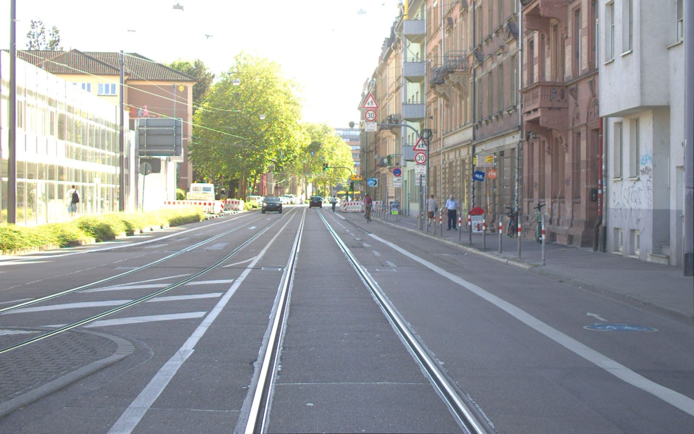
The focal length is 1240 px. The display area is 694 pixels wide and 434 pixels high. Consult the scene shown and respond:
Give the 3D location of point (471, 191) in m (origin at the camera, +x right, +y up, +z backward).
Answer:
(6.53, 1.08, -63.50)

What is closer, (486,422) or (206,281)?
(486,422)

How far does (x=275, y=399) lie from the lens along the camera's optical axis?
939 centimetres

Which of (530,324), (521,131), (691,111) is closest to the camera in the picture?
(530,324)

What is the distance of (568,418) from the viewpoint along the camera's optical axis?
8424mm

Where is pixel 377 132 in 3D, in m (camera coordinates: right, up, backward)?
(1.52, 3.75, -58.32)

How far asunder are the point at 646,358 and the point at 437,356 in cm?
216

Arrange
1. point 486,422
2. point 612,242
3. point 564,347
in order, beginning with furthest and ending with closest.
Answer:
1. point 612,242
2. point 564,347
3. point 486,422

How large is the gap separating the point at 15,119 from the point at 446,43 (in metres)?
33.5

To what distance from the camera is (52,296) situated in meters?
17.5

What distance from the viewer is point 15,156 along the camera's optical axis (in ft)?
160

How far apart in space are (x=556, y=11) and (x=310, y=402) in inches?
1179

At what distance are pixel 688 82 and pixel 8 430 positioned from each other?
21.0 m

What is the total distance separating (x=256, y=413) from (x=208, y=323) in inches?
223

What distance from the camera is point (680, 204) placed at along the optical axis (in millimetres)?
27934

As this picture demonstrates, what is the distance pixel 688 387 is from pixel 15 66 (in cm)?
4242

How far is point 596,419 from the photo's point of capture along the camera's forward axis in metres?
8.44

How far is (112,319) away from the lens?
14.6m

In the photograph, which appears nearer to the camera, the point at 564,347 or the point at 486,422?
the point at 486,422

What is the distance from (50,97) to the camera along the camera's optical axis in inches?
2173

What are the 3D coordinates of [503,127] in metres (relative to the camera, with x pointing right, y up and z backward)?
(6.78, 3.60, -52.73)

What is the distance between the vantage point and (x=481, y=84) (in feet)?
198

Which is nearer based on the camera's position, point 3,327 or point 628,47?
point 3,327
